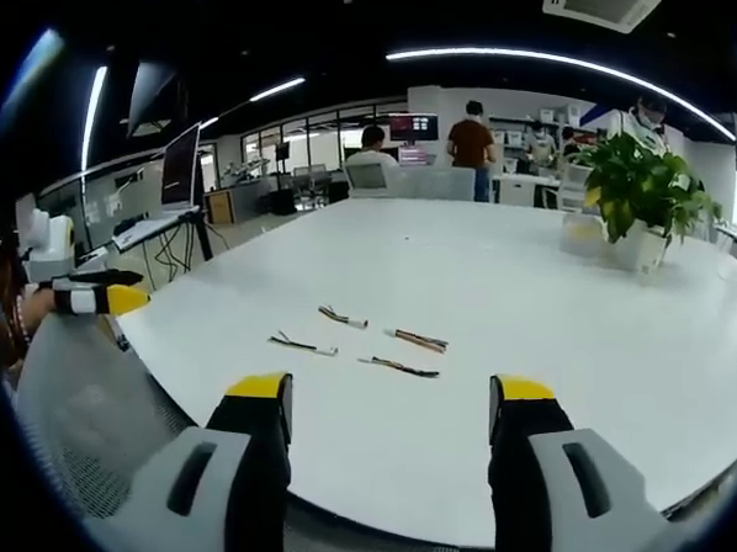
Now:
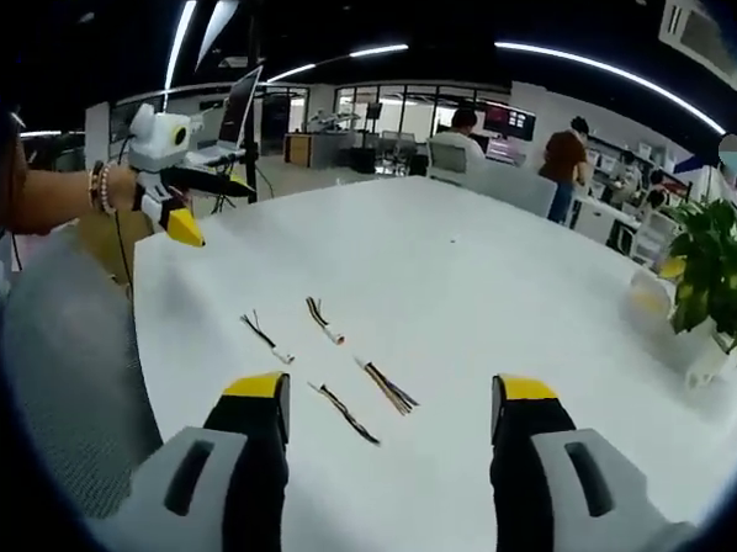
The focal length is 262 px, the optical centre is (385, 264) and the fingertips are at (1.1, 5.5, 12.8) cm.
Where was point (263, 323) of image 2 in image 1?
[291, 336]
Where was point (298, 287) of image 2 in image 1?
[304, 304]
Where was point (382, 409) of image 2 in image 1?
[424, 355]
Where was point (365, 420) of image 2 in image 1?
[418, 366]
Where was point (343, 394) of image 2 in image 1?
[390, 357]
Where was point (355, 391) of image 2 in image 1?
[398, 351]
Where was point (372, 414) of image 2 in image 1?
[420, 360]
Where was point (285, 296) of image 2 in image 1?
[297, 313]
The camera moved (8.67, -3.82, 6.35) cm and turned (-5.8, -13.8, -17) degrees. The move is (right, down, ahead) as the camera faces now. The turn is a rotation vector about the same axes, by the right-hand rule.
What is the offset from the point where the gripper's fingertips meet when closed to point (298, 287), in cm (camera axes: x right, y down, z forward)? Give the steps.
In image 1: (304, 304)
Lens distortion: small
Corrected for the turn = (304, 304) rotated by (5.8, 13.8, 17) degrees = (365, 261)
Shift in x = 365 − 298 = 67 px
Pixels from centre = 365 − 385 = -20 px
Depth = (focal length × move right − pixels from centre × move ahead) / shift = (262 × 8.67 − (-20) × 6.35) / 67 = (2271.54 − (-127)) / 67 = 2398.54 / 67 = 35.8 cm
Right of the camera ≈ -12.3 cm
Down from the camera ≈ 3.3 cm
From the fingertips = (right, down, depth) − fingertips = (-12.3, 3.3, 35.8) − (1.1, 5.5, 12.8) = (-13.4, -2.2, 23.0) cm
Between the fingers? no
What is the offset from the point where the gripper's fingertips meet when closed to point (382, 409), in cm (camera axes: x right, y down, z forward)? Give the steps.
In image 1: (424, 355)
Lens distortion: large, but it has little effect on this depth
Corrected for the turn = (424, 355) rotated by (5.8, 13.8, 17) degrees = (463, 347)
Shift in x = 463 − 382 = 81 px
Pixels from centre = 463 − 385 = 78 px
Depth = (focal length × move right − pixels from centre × move ahead) / shift = (262 × 8.67 − 78 × 6.35) / 81 = (2271.54 − 495.3) / 81 = 1776.24 / 81 = 21.9 cm
Right of the camera ≈ -0.2 cm
Down from the camera ≈ 13.6 cm
From the fingertips = (right, down, depth) − fingertips = (-0.2, 13.6, 21.9) − (1.1, 5.5, 12.8) = (-1.3, 8.1, 9.1) cm
Between the fingers? no
